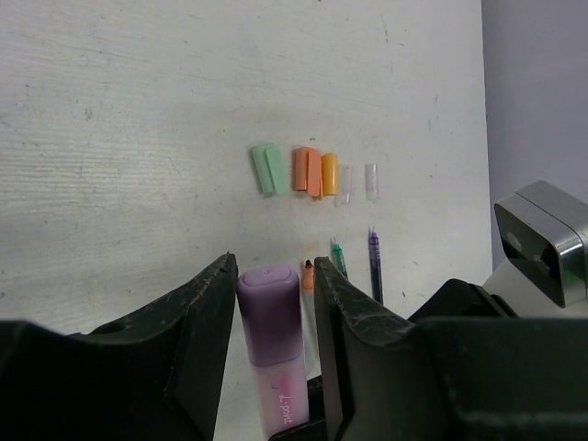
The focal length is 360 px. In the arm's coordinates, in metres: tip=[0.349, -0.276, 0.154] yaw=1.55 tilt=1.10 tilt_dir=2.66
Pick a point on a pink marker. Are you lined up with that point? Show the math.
Pink marker: pixel (268, 291)
Where the gripper would land if lowered vertically: (274, 264)
Gap right in the image ~ -0.011 m
Gap up in the image ~ -0.009 m
Image right, in the arm's axes = (cos(yaw), sin(yaw)) = (cos(1.55), sin(1.55)) = (0.021, 1.000)
Image up, in the arm's axes = (-sin(yaw), cos(yaw)) = (-1.000, 0.021)
Move = gap right * image right + gap up * image up = -0.011 * (0.021, 1.000) + (-0.009) * (-1.000, 0.021) = (0.009, -0.011) m
Target = tip + move = (0.349, -0.276) + (0.009, -0.011) = (0.358, -0.287) m
Distance to move = sqrt(0.009**2 + (-0.011)**2) = 0.014 m
Lined up (within 0.02 m)? 0.014 < 0.02, so yes
